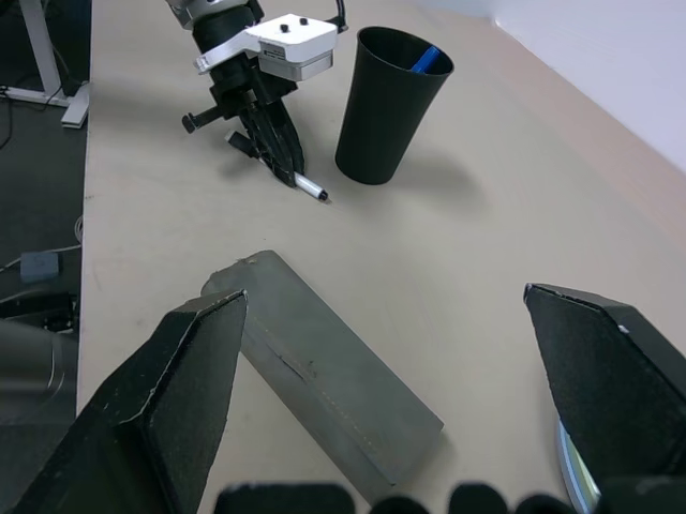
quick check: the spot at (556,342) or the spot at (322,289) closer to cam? The spot at (556,342).
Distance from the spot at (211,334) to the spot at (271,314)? 15.6 centimeters.
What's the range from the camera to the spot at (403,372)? 26.6 centimeters.
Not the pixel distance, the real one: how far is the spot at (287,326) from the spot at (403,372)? 8.4 centimeters.
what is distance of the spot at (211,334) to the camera 8.2 centimeters.
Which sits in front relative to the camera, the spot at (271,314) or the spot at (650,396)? The spot at (650,396).
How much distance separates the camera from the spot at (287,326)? 23.5 centimeters.
